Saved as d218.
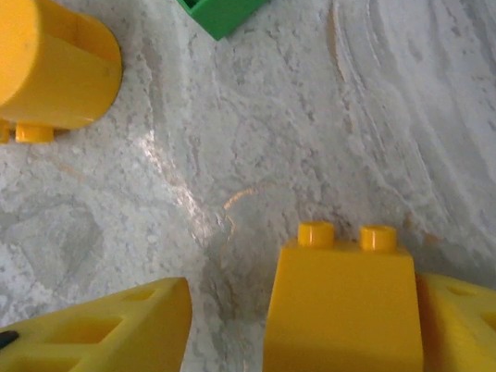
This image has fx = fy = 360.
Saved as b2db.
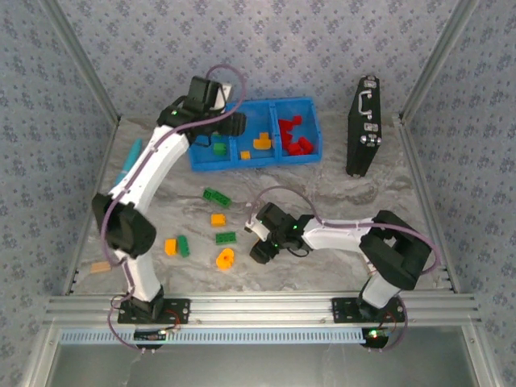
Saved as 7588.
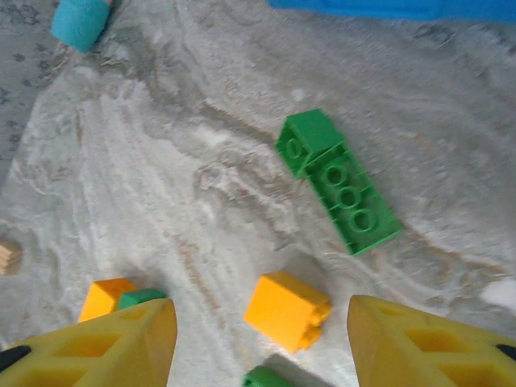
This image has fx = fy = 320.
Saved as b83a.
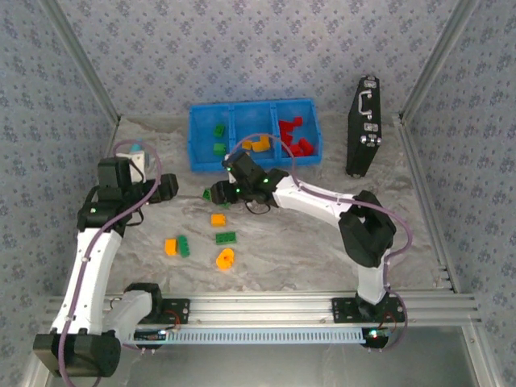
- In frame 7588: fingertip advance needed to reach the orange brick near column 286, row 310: 6.9 cm
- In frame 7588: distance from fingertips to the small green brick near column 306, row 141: 12.6 cm
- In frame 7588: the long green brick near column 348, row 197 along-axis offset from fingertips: 10.3 cm
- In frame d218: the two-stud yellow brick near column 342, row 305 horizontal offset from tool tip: 0.9 cm to the right
